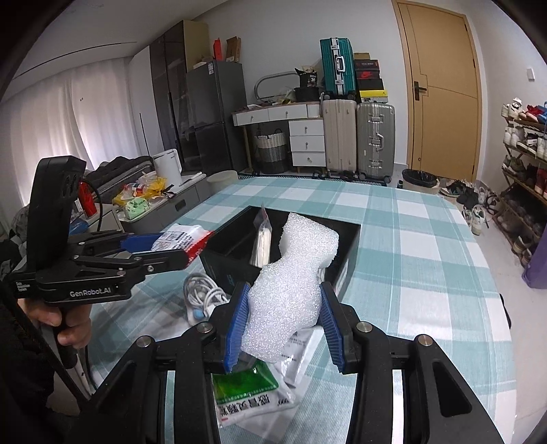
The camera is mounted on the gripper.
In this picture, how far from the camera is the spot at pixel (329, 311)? 4 inches.
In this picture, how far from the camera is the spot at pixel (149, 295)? 11 inches.
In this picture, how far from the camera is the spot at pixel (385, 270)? 11 inches.
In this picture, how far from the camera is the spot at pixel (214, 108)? 77 inches.
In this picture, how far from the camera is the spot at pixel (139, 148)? 108 inches.
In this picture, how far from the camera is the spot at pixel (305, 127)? 71 inches.
